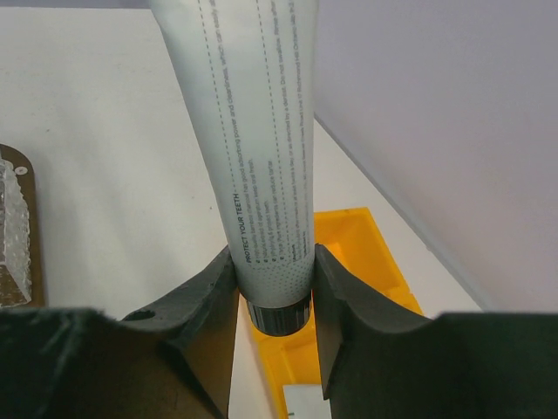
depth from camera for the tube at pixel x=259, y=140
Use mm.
88
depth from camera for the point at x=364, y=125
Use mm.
611
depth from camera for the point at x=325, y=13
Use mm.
596
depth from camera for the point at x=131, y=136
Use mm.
483
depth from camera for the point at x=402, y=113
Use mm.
547
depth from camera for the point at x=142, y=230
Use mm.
407
